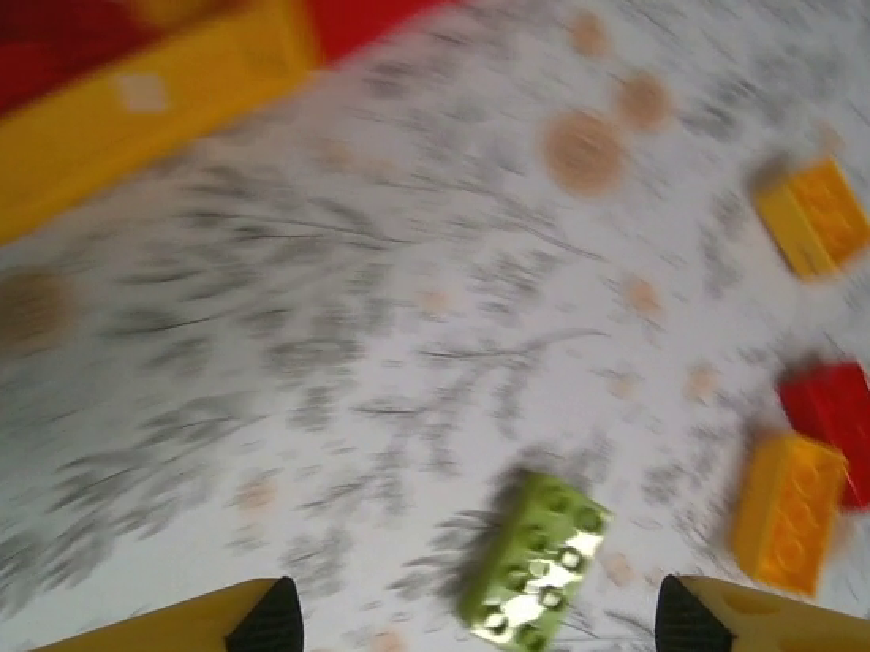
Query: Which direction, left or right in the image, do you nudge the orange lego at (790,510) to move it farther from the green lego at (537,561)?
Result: right
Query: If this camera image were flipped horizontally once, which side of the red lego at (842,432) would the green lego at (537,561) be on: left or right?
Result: right
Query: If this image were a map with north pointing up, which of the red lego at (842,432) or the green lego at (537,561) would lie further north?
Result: the red lego
